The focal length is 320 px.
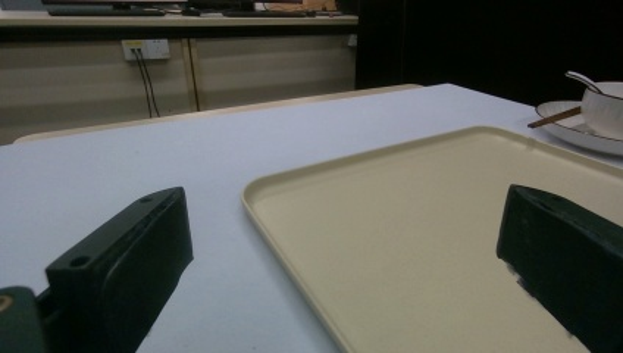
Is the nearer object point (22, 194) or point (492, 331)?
point (492, 331)

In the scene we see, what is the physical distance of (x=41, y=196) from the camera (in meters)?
0.295

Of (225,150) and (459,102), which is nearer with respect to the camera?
(225,150)

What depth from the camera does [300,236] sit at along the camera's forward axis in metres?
0.250

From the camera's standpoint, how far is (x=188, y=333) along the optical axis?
181 mm

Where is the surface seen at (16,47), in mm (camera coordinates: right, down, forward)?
(-1091, -477, 1175)

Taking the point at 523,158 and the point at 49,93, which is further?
the point at 49,93

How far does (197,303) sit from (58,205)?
186 mm

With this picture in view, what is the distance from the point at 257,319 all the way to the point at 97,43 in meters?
1.511

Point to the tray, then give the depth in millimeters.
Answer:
(410, 219), 271 millimeters

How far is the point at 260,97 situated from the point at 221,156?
141.7 centimetres

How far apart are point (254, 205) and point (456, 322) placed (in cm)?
17.7

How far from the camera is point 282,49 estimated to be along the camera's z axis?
1.671 metres

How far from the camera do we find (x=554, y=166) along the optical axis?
0.364 meters

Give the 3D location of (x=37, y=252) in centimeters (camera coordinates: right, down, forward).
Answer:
(-20.1, 5.5, 23.2)

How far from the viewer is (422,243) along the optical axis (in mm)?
246

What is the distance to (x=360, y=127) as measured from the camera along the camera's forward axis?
0.467 meters

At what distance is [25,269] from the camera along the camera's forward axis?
0.218 meters
